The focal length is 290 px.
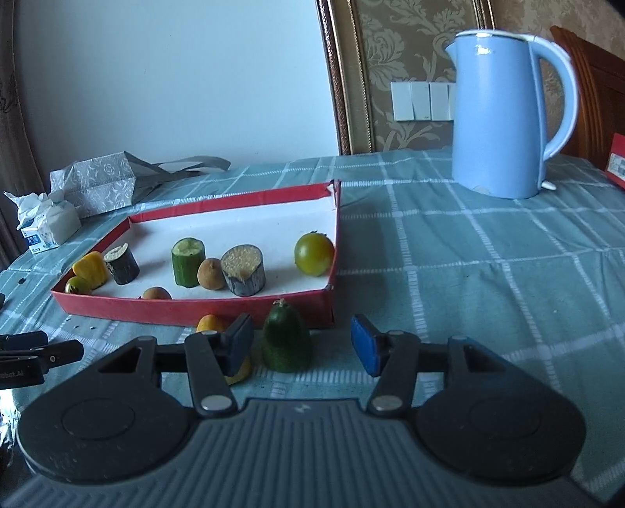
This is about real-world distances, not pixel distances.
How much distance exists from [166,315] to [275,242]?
0.457 ft

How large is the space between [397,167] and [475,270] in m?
0.294

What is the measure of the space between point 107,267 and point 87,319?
0.210ft

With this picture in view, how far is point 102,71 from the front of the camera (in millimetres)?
652

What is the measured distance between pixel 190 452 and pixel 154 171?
0.669 meters

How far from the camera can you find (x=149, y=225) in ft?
1.287

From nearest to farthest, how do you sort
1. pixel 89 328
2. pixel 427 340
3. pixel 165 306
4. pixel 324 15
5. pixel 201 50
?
1. pixel 427 340
2. pixel 165 306
3. pixel 89 328
4. pixel 324 15
5. pixel 201 50

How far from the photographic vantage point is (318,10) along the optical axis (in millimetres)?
462

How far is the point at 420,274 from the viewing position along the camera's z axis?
0.231 meters

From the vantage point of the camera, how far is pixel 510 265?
0.213 metres

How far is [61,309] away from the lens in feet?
0.869

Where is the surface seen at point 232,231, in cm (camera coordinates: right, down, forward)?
(-8.3, -2.1, 34.4)

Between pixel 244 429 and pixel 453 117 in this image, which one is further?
pixel 453 117

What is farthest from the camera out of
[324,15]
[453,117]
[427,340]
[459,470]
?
[453,117]

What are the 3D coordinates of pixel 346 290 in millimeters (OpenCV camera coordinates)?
(36, 34, 233)

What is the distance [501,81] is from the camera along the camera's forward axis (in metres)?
0.261

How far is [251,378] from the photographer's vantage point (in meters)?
0.172

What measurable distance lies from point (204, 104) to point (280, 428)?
0.817m

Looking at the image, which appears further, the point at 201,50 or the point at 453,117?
the point at 201,50

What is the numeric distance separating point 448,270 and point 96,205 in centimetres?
66.3

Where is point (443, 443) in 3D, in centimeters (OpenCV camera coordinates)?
(2.7, 3.6, 4.1)

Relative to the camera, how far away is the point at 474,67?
28.2 centimetres

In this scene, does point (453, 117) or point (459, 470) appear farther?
point (453, 117)
